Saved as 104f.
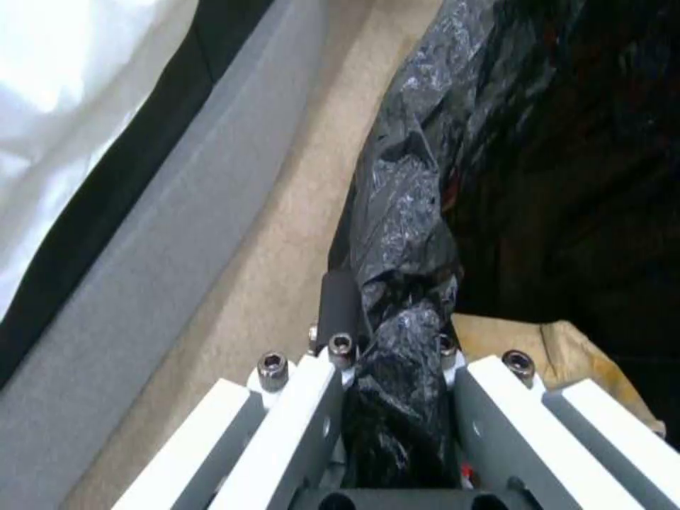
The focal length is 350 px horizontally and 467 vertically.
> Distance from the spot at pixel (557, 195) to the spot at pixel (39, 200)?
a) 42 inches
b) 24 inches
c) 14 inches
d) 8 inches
c
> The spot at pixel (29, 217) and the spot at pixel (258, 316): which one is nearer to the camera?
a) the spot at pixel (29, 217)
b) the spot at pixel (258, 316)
a
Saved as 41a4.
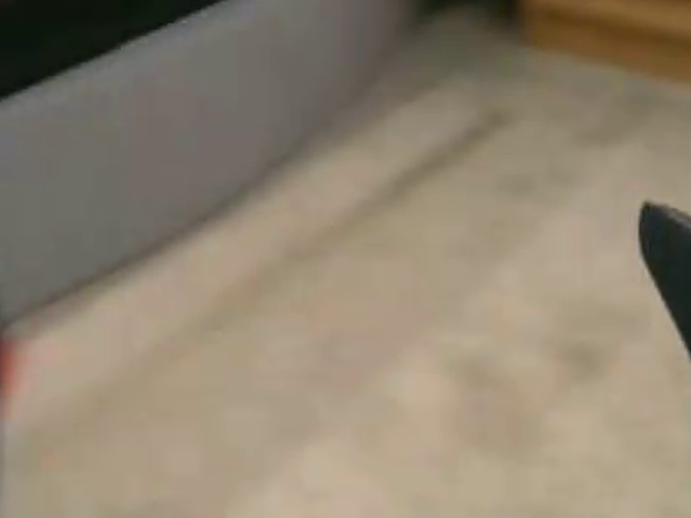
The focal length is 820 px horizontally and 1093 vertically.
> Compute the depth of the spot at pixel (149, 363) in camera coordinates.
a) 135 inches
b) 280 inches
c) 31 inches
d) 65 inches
c
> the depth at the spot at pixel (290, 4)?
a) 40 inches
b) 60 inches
a
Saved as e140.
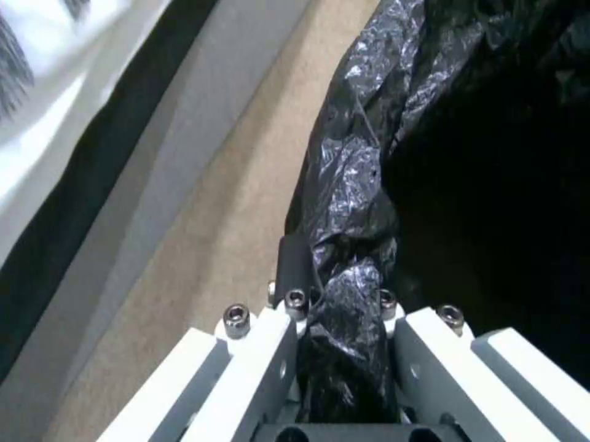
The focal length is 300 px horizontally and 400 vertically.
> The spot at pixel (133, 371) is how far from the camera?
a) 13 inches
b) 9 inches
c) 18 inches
c
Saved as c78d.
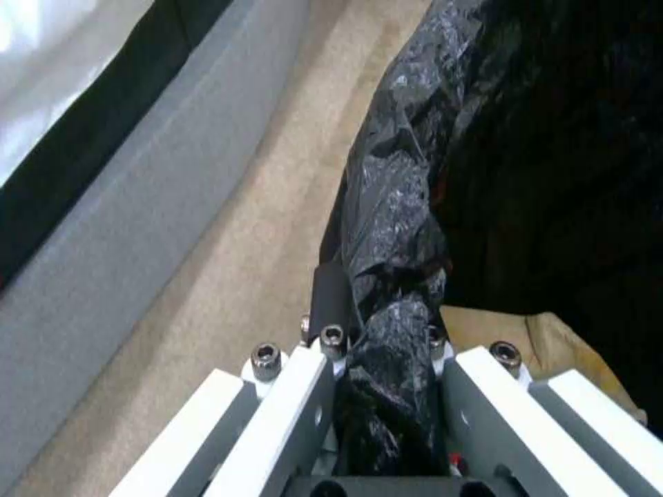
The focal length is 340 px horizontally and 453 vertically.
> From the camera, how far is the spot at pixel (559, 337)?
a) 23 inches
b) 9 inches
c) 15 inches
b
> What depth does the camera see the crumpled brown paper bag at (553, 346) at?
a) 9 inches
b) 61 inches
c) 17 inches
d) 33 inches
a
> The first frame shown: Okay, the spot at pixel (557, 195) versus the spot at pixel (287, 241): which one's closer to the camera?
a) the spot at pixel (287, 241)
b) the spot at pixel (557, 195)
b
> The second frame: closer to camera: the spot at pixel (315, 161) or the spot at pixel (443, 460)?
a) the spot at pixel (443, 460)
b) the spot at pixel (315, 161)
a
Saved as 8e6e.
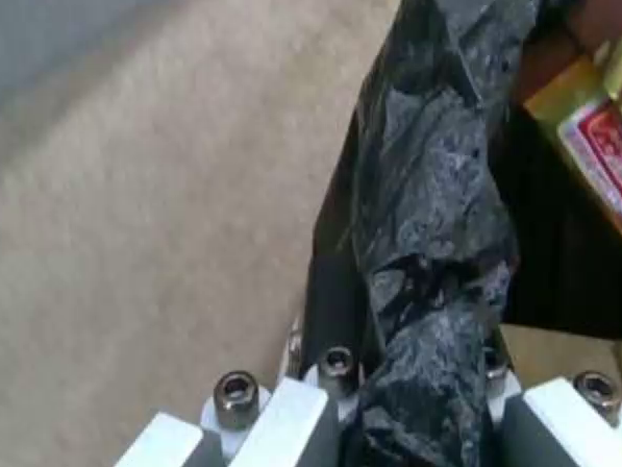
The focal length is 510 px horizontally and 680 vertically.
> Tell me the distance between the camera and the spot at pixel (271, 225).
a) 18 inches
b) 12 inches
a
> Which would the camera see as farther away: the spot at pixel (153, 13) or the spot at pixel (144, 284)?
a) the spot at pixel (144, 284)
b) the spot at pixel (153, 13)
b
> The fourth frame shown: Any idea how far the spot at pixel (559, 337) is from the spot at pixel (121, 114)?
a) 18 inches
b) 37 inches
a
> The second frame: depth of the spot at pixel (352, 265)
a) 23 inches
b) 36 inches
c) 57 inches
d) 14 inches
b
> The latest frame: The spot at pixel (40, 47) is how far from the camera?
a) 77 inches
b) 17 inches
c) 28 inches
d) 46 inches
b
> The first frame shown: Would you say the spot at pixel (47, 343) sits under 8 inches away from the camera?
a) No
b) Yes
a
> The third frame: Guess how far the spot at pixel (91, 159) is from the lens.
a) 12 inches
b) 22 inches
a
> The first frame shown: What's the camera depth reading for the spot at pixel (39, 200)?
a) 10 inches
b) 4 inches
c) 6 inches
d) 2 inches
a
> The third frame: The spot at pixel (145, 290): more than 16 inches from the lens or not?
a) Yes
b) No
a
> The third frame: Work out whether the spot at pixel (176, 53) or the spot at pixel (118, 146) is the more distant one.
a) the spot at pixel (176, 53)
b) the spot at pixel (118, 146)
a
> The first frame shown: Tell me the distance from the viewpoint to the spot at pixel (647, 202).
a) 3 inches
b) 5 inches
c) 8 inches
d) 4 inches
c
